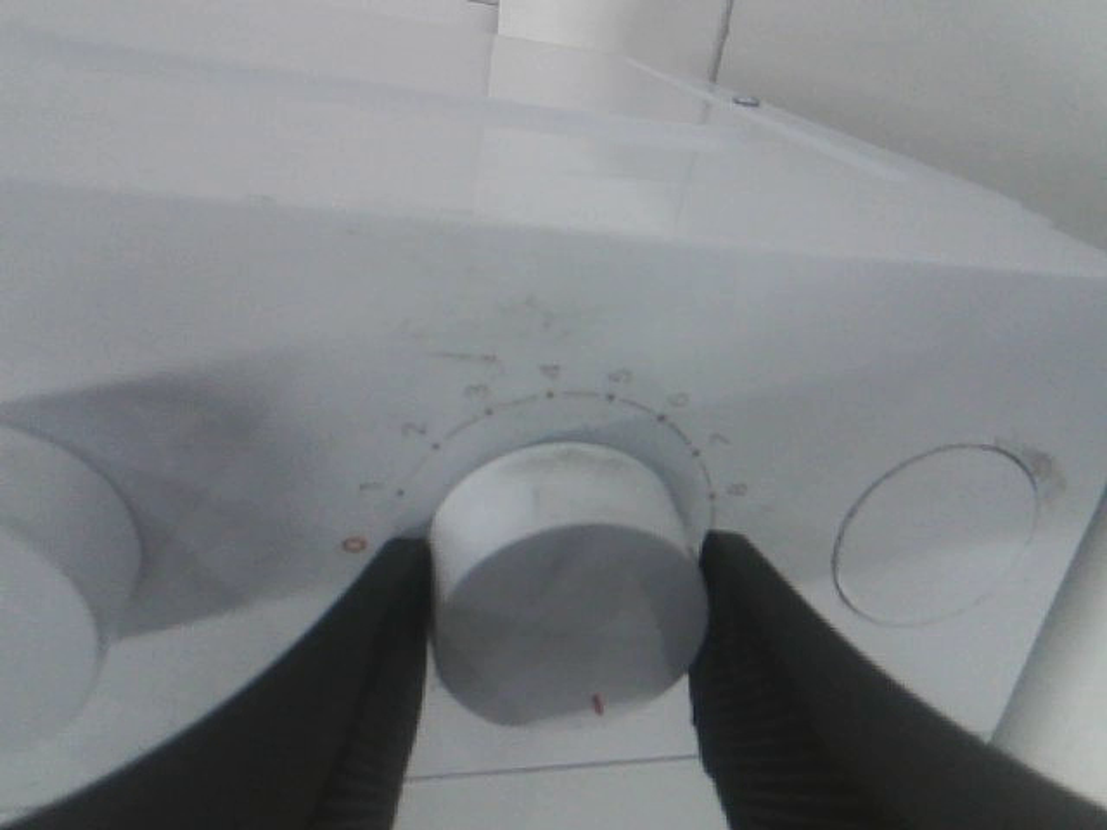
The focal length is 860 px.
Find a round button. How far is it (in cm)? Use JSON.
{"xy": [934, 535], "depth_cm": 13.2}
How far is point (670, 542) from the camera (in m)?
0.10
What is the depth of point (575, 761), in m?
0.14
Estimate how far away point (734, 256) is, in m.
0.10
